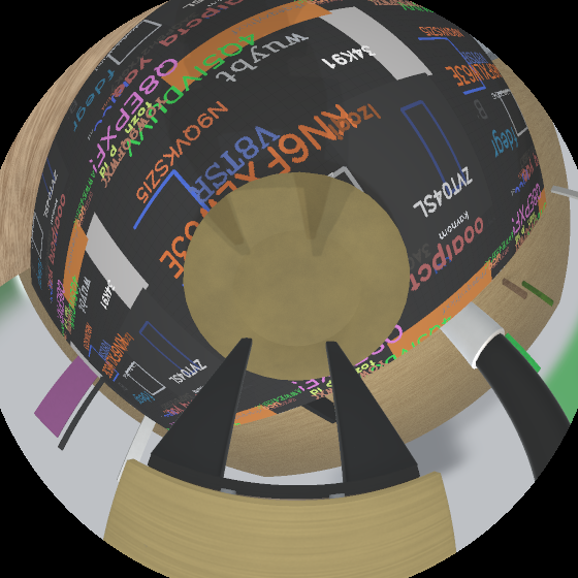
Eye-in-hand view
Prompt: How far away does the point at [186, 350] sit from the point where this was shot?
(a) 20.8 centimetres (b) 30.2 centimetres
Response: (a)

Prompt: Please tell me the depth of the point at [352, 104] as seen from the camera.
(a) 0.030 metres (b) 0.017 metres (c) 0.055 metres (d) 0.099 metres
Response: (d)

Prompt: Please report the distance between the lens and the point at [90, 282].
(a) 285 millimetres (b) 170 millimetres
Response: (b)

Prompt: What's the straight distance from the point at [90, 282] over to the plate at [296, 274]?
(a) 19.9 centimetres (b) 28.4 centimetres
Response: (b)

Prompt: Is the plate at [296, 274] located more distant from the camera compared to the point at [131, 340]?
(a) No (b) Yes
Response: (a)

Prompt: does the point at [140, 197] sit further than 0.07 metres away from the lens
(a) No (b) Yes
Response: (b)

